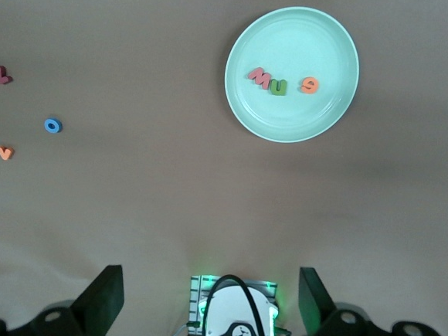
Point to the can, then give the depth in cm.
not found
